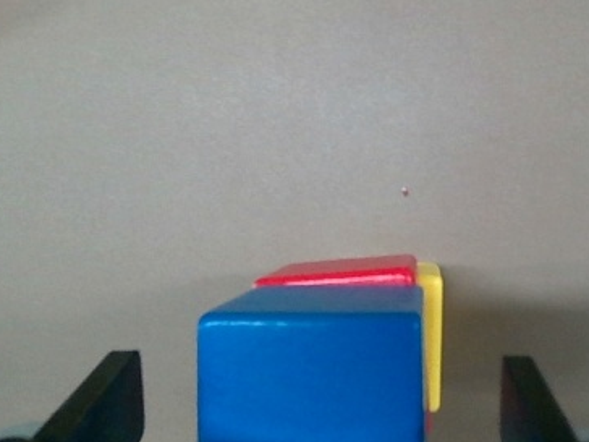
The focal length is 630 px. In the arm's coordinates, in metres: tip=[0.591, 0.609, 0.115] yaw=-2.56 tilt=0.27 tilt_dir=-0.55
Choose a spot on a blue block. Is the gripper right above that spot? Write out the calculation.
Blue block: at (309, 369)
Where the gripper would land: (328, 373)
Error right in the picture ≈ 0.000 m
Error up in the picture ≈ 0.007 m
Picture right, in the arm's axes = (cos(yaw), sin(yaw)) = (cos(-2.56), sin(-2.56)) = (-0.836, -0.549)
Picture up, in the arm's axes = (-sin(yaw), cos(yaw)) = (0.549, -0.836)
Move = error right * picture right + error up * picture up = 0.000 * (-0.836, -0.549) + 0.007 * (0.549, -0.836) = (0.004, -0.006) m
Target = tip + move = (0.591, 0.609) + (0.004, -0.006) = (0.595, 0.603) m
Length of the move = sqrt(0.004^2 + (-0.006)^2) = 0.007 m
Lined up (within 0.02 m)? 0.007 < 0.02, so yes
